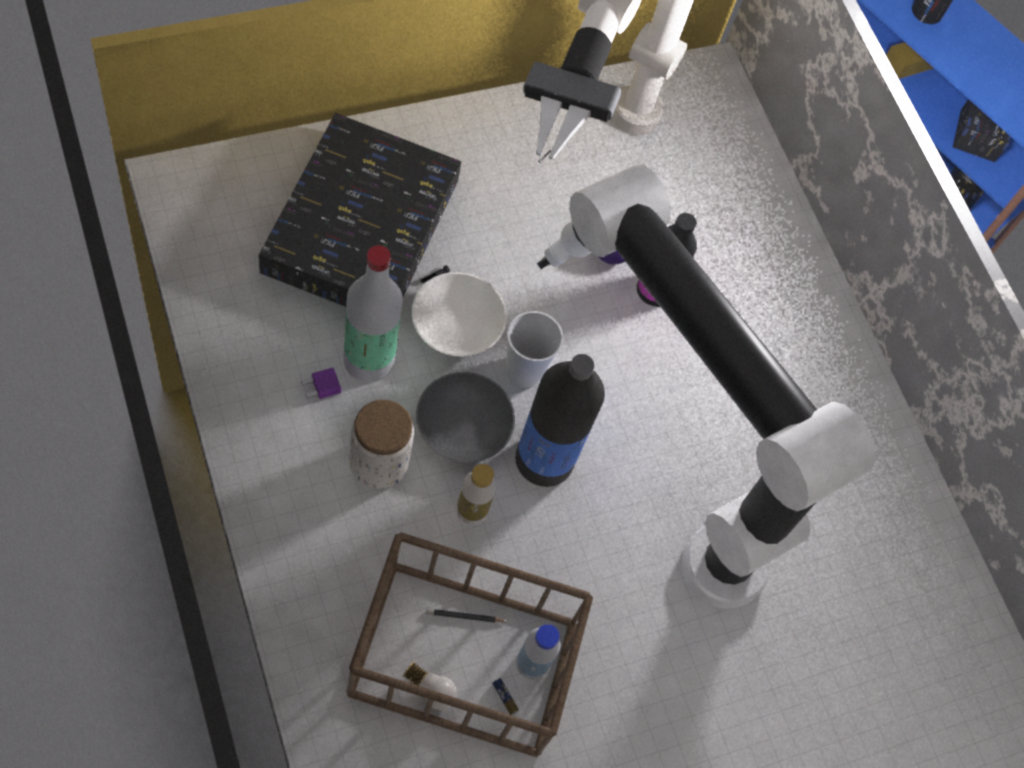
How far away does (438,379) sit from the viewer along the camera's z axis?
2050mm

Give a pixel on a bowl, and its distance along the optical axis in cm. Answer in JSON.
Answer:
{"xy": [459, 314], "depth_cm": 213.7}

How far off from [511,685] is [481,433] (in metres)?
0.372

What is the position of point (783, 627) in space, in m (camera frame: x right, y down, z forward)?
(0.386, 0.346, 1.991)

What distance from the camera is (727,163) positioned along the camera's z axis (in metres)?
2.334

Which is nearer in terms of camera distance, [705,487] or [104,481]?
[705,487]

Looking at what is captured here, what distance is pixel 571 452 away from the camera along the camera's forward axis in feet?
6.337

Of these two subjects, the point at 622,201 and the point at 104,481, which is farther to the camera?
the point at 104,481

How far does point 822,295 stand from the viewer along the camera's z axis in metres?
2.245

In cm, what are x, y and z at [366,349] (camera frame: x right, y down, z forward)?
(-20.5, -4.9, 197.7)

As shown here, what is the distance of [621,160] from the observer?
230.8cm

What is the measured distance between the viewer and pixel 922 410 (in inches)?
84.32

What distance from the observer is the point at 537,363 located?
2006 millimetres

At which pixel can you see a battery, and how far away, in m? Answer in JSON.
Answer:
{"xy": [505, 696], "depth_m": 1.880}

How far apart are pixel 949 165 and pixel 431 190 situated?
1.356m

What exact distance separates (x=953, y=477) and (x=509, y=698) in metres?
0.757

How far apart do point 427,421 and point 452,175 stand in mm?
405

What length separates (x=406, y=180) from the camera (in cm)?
216.7

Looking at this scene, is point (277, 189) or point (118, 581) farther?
point (118, 581)
